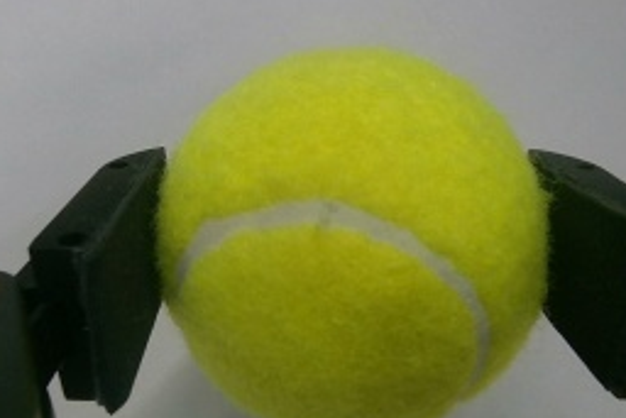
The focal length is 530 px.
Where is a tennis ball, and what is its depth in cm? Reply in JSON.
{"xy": [355, 216], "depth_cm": 7.5}
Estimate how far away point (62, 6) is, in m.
0.20
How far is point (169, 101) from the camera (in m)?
0.18
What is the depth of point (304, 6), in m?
0.20
